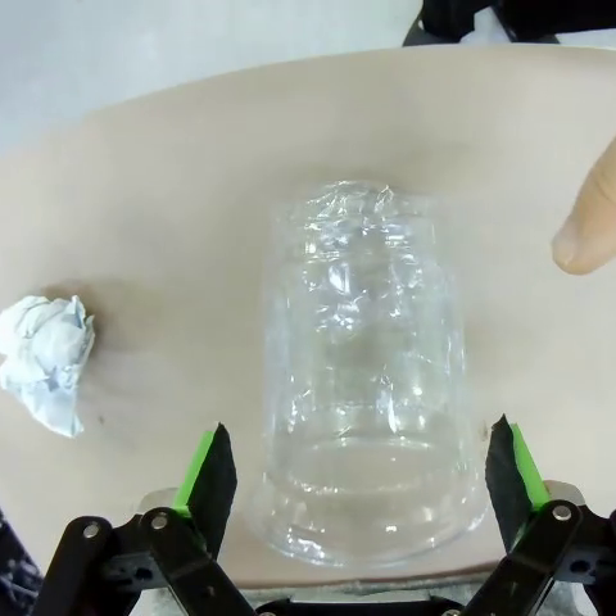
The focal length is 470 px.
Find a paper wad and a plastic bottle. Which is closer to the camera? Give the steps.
Paper wad: at (41, 361), depth ≈ 16.2 cm
Plastic bottle: at (367, 386), depth ≈ 19.6 cm
Comparison: 16.2 < 19.6
Closer: paper wad
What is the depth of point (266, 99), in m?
0.165
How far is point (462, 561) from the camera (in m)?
0.236
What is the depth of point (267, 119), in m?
0.168
